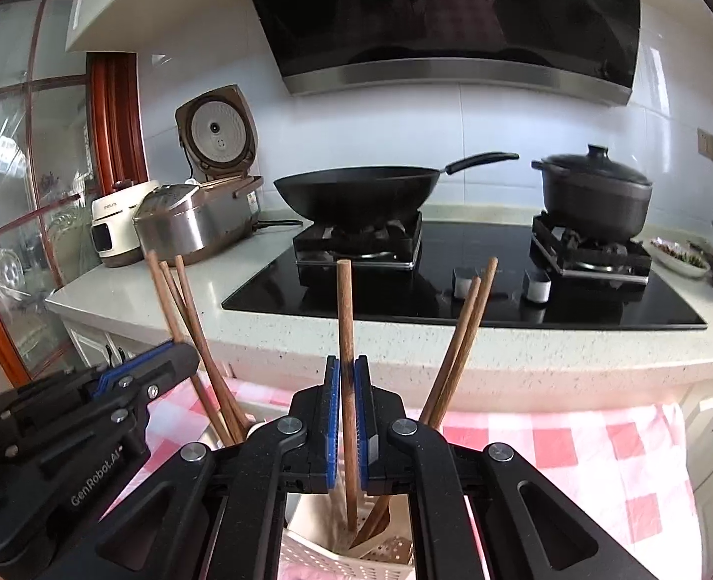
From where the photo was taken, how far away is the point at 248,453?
67 millimetres

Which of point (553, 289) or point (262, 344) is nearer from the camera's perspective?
point (262, 344)

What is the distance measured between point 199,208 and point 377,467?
0.683 meters

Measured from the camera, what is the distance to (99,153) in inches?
31.84

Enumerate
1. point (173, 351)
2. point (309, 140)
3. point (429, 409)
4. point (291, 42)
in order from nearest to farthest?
point (173, 351), point (429, 409), point (291, 42), point (309, 140)

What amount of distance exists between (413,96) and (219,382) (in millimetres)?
794

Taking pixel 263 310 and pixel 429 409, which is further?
pixel 263 310

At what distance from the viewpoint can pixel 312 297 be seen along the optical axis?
44.2 cm

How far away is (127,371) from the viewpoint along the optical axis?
0.350ft

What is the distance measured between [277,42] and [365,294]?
636 millimetres

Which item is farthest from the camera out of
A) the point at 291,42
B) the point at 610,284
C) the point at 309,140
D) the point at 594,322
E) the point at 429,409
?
the point at 309,140

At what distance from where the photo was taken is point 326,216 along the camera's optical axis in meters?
0.503

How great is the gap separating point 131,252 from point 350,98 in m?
0.762

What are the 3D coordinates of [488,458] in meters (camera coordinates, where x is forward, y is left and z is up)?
(0.067, -0.035, -0.044)

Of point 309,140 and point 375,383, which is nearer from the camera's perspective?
point 375,383

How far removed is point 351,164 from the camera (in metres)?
0.813

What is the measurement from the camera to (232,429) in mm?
187

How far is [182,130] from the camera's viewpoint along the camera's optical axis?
0.748 m

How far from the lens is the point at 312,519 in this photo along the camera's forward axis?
0.469 feet

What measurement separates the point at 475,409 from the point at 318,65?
2.520 ft

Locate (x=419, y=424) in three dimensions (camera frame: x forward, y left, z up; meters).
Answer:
(0.084, -0.019, -0.039)

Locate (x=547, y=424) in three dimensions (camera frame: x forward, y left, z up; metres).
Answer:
(0.299, -0.237, -0.164)
